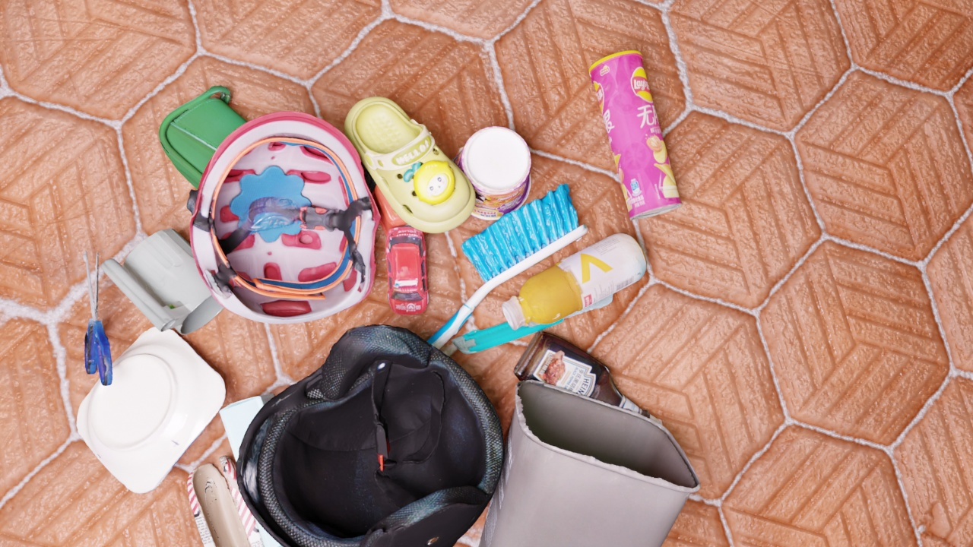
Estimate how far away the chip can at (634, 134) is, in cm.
91.5
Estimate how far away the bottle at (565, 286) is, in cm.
88.0
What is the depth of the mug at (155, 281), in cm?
81.8
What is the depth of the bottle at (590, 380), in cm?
88.3
